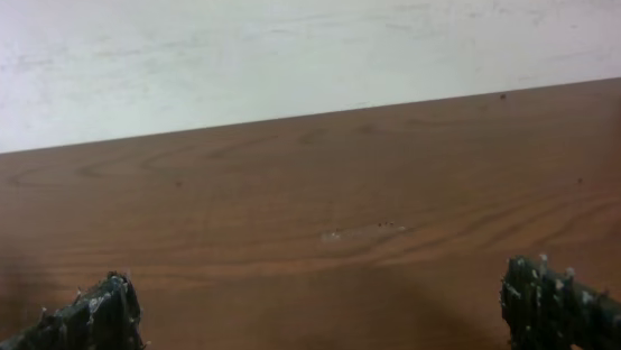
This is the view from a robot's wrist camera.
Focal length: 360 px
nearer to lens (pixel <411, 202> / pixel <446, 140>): Pixel <411, 202>.
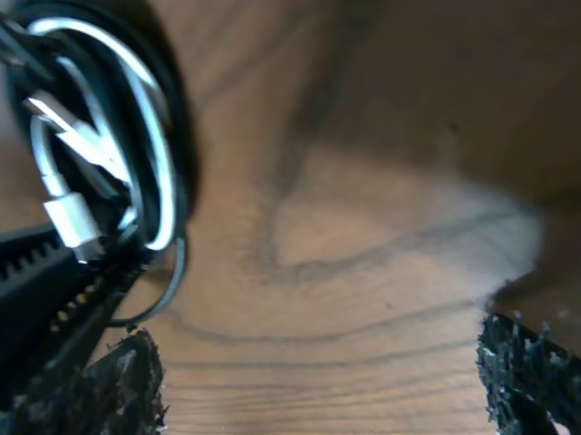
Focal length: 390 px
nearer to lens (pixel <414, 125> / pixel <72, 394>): Pixel <72, 394>.
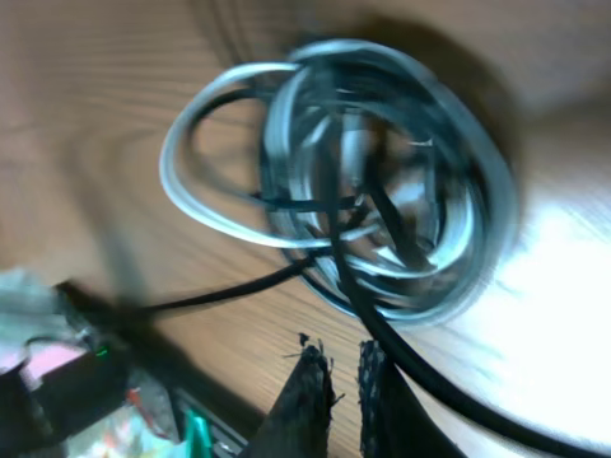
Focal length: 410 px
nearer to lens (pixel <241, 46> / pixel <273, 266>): Pixel <241, 46>.
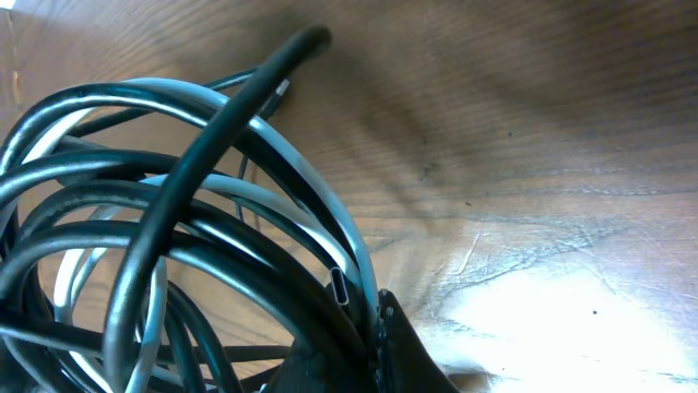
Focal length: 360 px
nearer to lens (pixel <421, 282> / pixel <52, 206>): Pixel <52, 206>.
